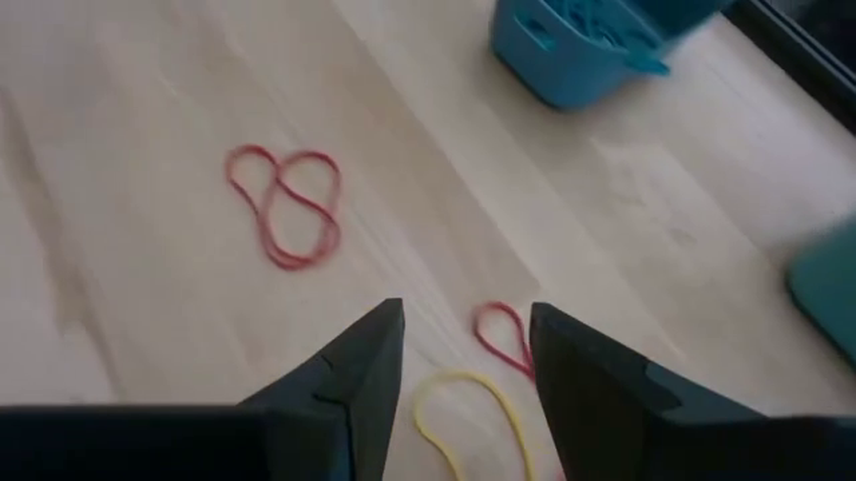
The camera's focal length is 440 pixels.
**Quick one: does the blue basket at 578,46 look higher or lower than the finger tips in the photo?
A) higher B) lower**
A

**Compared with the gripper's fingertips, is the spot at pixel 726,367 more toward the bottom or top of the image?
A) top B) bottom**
B

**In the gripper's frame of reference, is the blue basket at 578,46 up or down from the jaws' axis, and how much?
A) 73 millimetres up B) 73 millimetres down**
A

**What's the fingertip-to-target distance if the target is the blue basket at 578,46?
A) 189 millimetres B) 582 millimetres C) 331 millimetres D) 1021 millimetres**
A

